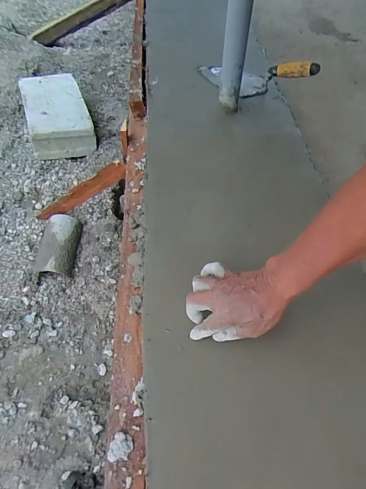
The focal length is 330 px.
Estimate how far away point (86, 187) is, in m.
0.84
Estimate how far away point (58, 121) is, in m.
1.07
